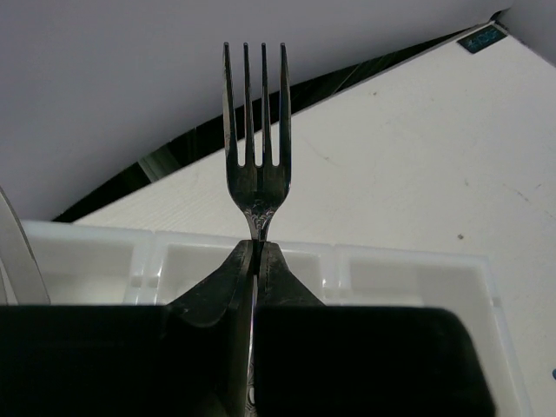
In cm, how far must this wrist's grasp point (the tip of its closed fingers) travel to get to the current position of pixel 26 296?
16.2

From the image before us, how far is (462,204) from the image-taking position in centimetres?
37.3

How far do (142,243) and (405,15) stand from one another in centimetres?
42.6

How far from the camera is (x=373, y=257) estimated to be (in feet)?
0.781

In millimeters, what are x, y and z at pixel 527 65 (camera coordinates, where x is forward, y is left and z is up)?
(520, -395, 226)

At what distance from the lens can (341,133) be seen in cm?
39.4

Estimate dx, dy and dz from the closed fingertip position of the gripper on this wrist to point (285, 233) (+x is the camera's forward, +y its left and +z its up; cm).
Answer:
(17.5, -1.8, -0.4)

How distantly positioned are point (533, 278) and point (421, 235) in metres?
0.121

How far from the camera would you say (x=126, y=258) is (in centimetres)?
21.6

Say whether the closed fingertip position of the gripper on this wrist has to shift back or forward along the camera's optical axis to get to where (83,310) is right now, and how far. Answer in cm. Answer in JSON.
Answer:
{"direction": "back", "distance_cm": 11.5}

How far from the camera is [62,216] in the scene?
0.317m

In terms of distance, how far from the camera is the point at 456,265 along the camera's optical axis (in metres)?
0.246

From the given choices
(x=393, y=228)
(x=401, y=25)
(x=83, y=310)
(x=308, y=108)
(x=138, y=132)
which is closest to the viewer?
(x=83, y=310)

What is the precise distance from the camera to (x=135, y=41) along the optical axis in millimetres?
237

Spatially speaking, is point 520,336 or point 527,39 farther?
point 527,39

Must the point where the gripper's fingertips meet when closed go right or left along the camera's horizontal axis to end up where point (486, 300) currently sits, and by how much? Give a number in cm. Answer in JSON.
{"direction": "right", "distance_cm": 15.7}

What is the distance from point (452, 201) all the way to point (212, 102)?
10.95 inches

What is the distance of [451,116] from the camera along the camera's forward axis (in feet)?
1.436

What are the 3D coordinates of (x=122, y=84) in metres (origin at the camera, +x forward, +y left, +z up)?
(0.257, 0.113, 0.096)

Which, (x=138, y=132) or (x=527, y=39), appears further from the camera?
(x=527, y=39)

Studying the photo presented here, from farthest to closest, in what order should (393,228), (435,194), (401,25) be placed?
(401,25) > (435,194) > (393,228)

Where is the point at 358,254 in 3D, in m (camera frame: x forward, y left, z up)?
(0.235, -0.060, -0.030)

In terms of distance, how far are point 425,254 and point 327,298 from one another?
0.274 feet

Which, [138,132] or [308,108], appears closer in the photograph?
[138,132]

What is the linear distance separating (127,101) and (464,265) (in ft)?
0.942

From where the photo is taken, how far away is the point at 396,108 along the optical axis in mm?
429

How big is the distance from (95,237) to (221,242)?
78mm
